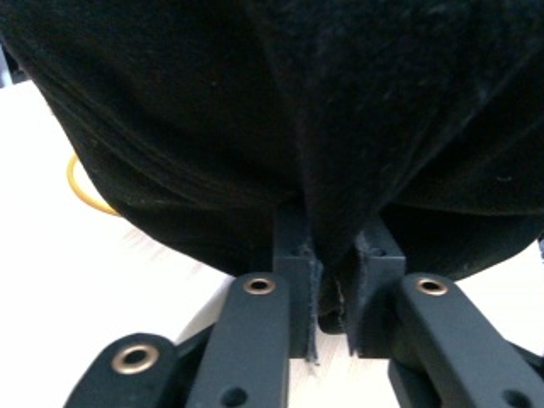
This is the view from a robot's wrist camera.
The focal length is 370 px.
| 3D distance between pixel x=175, y=323 and the black cloth @ x=337, y=128 | 8.0 in. |
| camera range to the black cloth @ x=337, y=128 | 2.3 in. |
| camera depth of pixel x=175, y=323 | 9.0 in. |
| pixel x=0, y=70 compared to pixel x=243, y=320, nearer | Pixel x=243, y=320. |
| sensor-to-pixel x=116, y=257 distance | 10.5 in. |
| camera depth of pixel x=424, y=379 | 2.7 in. |
